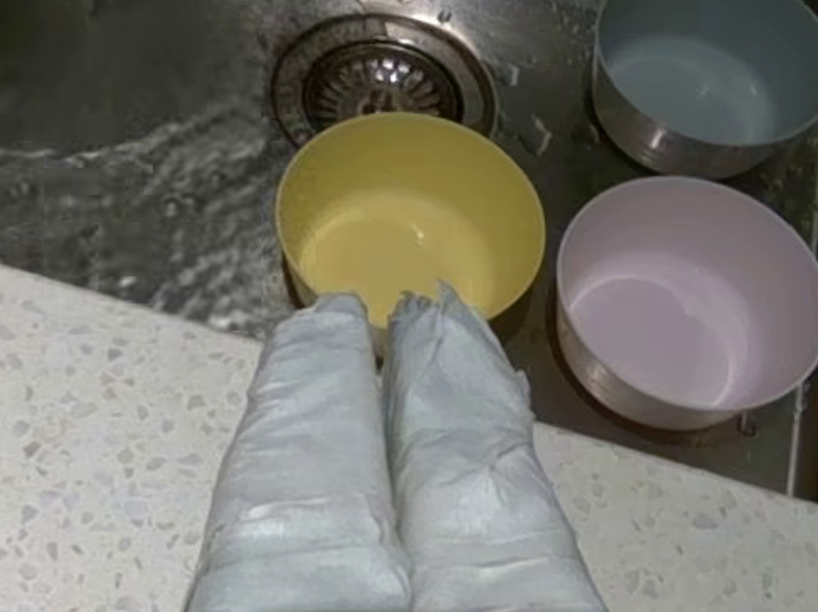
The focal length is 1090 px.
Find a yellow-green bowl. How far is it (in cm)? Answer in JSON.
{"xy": [408, 214], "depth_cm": 51.9}
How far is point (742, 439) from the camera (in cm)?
48.3
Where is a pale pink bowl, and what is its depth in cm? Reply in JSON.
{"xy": [691, 300], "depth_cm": 50.7}
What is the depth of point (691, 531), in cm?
23.6
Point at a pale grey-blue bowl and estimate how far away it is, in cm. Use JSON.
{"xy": [713, 63], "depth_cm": 56.2}
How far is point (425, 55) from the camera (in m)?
0.575
